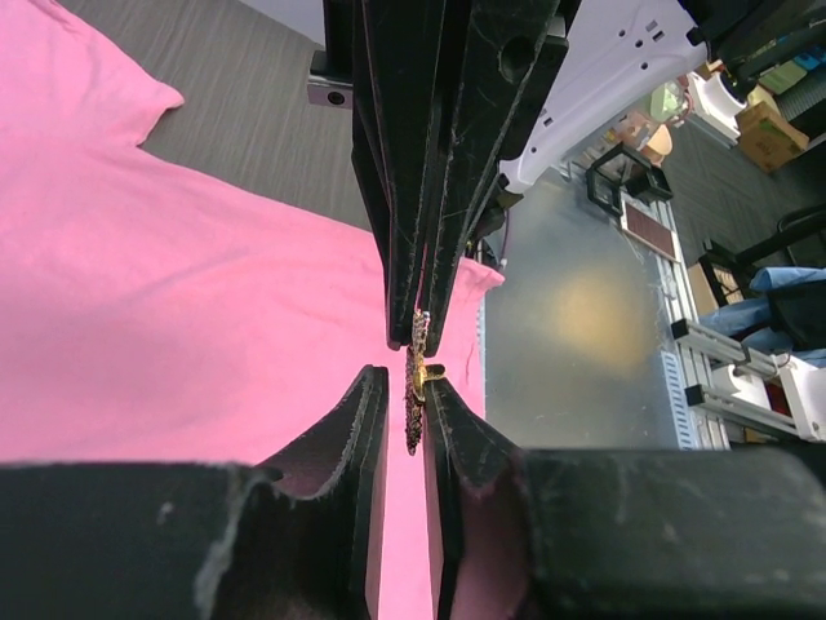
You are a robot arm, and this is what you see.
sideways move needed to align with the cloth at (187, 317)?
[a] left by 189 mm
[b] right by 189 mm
[a]
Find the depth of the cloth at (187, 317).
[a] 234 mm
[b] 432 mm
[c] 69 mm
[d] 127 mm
[b]
